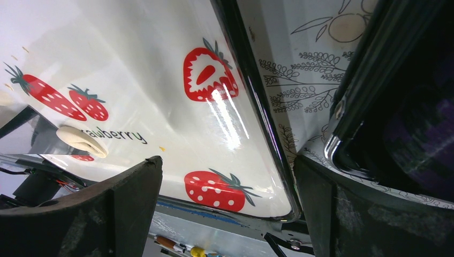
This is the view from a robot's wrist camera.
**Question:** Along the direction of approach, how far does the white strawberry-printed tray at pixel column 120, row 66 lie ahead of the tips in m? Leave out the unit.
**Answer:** 0.03

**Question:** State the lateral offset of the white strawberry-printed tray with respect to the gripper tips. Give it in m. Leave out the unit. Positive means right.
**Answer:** -0.06

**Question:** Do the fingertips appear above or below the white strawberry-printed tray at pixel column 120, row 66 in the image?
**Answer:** below

